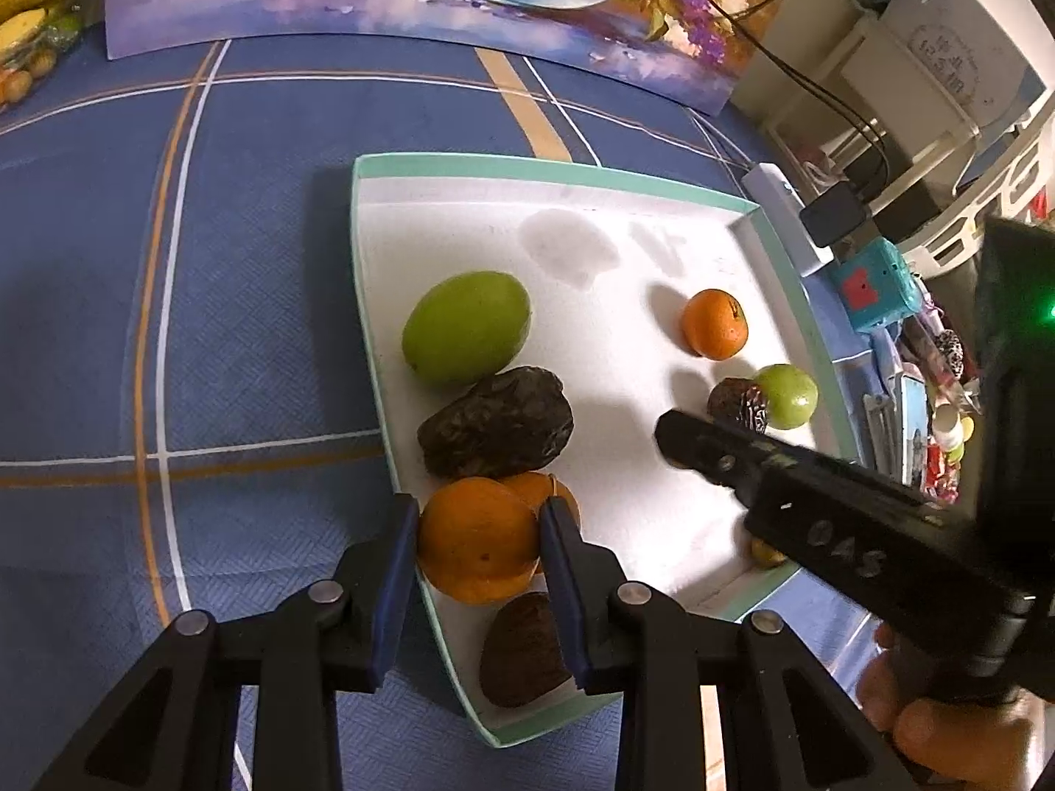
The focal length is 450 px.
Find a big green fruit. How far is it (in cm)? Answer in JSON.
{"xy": [463, 332], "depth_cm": 15.2}
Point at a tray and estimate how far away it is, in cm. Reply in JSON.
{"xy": [606, 249], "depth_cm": 23.3}
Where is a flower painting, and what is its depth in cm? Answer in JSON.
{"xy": [635, 23], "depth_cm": 28.3}
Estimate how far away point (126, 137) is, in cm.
16.6
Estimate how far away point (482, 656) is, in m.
0.135
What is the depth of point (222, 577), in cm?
12.9
